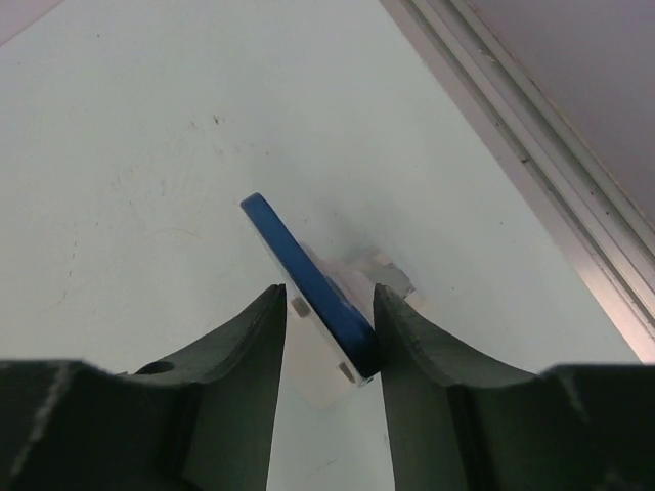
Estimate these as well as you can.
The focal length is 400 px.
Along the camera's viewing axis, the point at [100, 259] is thirty-five centimetres out.
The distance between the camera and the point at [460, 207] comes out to twenty-nine centimetres.
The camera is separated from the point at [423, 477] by eight centimetres.
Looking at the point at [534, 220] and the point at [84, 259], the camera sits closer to the point at [534, 220].
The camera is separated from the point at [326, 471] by twenty-seven centimetres.
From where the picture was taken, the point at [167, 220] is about thirty-four centimetres away.
